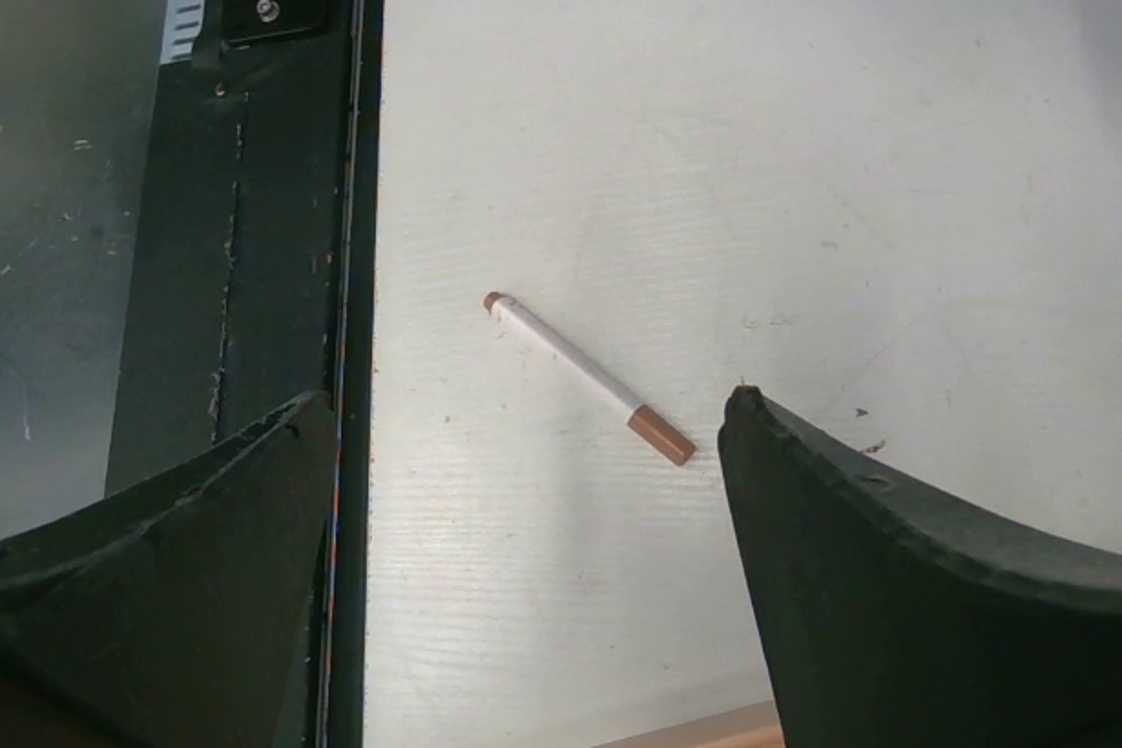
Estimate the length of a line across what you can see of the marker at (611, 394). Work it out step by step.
Actual size: about 12.4 cm
Edges: (487, 294), (689, 457)
Size in the image = sqrt((689 - 487)^2 + (457 - 294)^2) = 260 px
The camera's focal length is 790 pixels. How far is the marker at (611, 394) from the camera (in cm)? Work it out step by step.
Depth = focal length * actual size / size in the image = 790 * 12.4 / 260 = 37.7 cm
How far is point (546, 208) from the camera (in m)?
0.402
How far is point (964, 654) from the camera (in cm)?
6.6
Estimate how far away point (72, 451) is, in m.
0.439
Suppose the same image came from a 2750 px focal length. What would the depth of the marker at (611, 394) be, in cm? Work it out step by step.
Depth = focal length * actual size / size in the image = 2750 * 12.4 / 260 = 131.2 cm
